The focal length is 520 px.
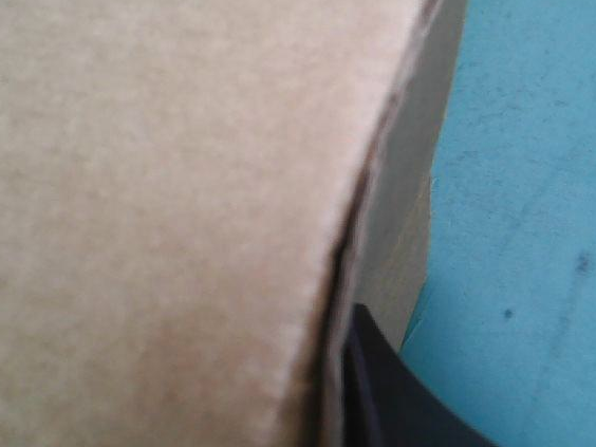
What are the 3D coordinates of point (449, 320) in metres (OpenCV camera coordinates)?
(0.065, 0.042, 0.226)

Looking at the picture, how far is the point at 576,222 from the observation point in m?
0.224

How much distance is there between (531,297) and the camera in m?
0.220

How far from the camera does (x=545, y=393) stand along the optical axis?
0.209 meters

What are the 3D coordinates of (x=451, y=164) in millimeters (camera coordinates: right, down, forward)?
(73, -28, 246)

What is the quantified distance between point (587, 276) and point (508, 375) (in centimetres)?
5.3

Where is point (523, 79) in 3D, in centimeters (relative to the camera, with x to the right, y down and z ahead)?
(10.9, -6.9, 24.8)

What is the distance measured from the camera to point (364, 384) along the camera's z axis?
0.276 ft

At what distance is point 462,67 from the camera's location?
25.8 centimetres

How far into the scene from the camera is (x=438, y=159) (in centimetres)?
24.8

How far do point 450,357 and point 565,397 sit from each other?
45mm

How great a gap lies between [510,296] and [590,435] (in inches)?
2.29

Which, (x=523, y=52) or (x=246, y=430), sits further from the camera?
(x=523, y=52)

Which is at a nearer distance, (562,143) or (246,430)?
(246,430)

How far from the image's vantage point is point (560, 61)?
0.806ft

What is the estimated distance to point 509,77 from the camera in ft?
0.821

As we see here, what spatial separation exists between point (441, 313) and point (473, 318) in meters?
0.014

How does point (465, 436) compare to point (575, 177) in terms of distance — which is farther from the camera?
point (575, 177)

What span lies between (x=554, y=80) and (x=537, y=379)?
137 millimetres

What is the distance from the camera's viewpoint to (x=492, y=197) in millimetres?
236

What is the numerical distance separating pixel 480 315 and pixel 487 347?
0.013 metres
